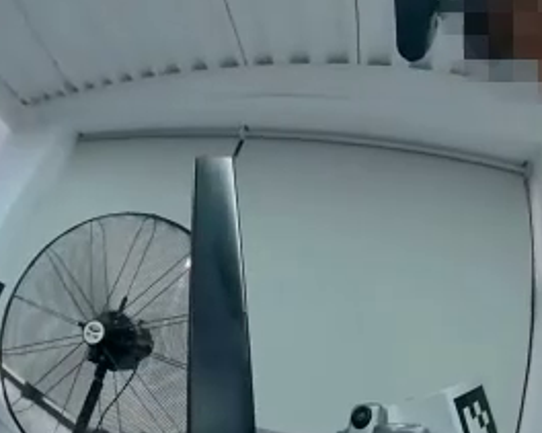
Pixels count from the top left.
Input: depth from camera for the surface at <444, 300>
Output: 1339mm
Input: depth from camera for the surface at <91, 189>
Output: 2217mm
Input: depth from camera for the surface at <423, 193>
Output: 1671mm
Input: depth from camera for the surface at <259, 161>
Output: 2009mm
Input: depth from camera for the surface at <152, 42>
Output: 2055mm
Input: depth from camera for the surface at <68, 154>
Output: 2593mm
